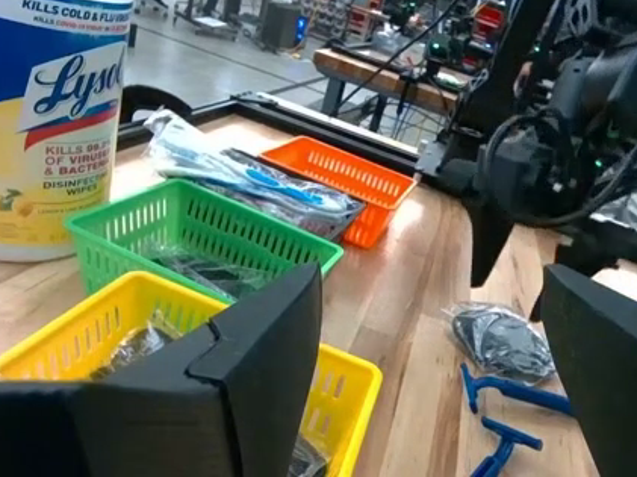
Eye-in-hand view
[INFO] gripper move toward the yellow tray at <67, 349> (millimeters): 169 to the left; 89 down; 102 forward
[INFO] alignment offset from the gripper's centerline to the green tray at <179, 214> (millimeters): 187 to the left; 86 down
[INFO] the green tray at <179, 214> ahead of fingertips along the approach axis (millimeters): 279
